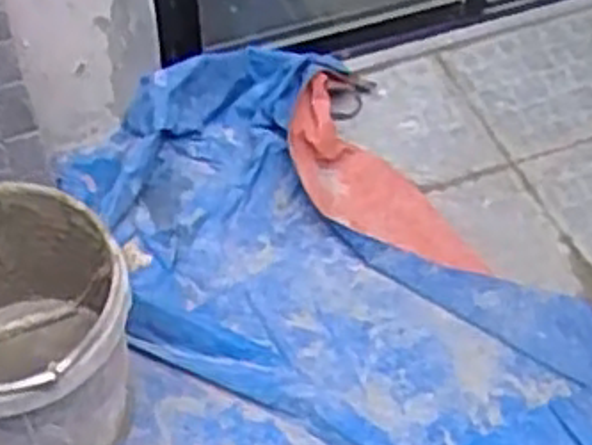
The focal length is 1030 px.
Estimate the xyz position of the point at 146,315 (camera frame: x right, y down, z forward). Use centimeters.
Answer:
(-21.9, 13.7, 149.5)

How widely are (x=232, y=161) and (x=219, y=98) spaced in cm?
11.5

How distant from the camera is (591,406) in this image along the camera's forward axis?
1.42 m

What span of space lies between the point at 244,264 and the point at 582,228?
534 mm

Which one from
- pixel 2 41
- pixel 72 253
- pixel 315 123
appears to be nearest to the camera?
pixel 72 253

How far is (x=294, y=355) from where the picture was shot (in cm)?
150.8

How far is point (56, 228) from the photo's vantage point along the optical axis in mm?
1322

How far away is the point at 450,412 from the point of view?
1.45 meters

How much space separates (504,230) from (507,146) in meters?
0.18

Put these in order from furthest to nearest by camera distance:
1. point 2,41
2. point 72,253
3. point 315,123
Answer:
1. point 315,123
2. point 2,41
3. point 72,253

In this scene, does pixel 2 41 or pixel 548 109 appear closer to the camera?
pixel 2 41

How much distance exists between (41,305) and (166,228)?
1.143 ft

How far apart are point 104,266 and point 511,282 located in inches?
24.36

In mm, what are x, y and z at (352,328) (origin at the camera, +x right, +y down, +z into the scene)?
(85, 158, 1525)

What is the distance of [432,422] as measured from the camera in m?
1.44

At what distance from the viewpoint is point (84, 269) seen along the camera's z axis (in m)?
1.33

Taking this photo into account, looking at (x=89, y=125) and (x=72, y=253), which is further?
(x=89, y=125)

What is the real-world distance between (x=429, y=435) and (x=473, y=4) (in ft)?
2.68

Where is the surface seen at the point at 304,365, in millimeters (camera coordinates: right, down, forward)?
(13, 211, 1501)

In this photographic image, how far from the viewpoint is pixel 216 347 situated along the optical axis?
1.49 meters

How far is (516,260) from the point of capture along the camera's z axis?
1598mm

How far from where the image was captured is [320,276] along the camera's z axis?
161.2cm

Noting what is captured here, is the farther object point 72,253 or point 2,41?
point 2,41
